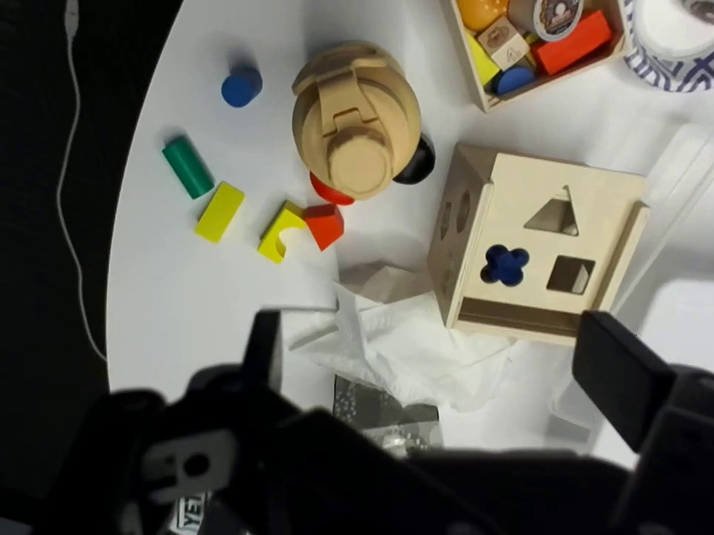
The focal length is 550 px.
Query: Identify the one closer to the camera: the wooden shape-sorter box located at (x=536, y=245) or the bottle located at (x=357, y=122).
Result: The bottle
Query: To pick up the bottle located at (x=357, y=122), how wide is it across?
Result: Approximately 87 mm
